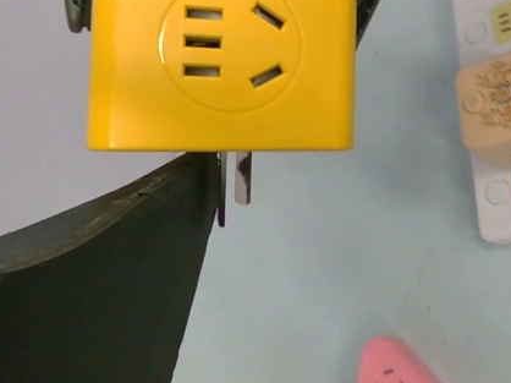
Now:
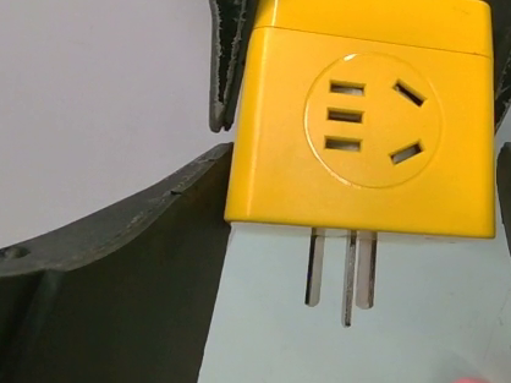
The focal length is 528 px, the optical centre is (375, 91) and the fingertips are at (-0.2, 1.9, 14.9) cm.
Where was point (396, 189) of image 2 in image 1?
[257, 111]
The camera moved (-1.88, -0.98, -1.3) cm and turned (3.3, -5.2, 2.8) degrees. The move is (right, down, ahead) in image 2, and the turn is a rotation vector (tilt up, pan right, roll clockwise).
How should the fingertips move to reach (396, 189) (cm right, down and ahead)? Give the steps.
Match in image 1: (257, 111)
Lens distortion: small
Without the rotation = (257, 111) rotated by (-3.3, 5.2, -2.8) degrees = (308, 146)
Parallax in x = 308 − 396 = -88 px
Pixels from centre = 308 − 375 = -67 px
Depth = (focal length × move right − pixels from centre × move ahead) ÷ parallax = (528 × (-1.88) − (-67) × (-1.3)) ÷ (-88) = (-992.64 − 87.1) ÷ (-88) = -1079.74 ÷ (-88) = 12.3 cm
Right of the camera = (x − centre x) × depth ÷ focal length = (396 − 375) × 12.3 ÷ 528 = 0.5 cm
Down from the camera = (y − centre y) × depth ÷ focal length = (189 − 91) × 12.3 ÷ 528 = 2.3 cm
From the fingertips = (right, down, depth) − fingertips = (0.5, 2.3, 12.3) − (-0.2, 1.9, 14.9) = (0.7, 0.4, -2.6) cm
Between the fingers? maybe
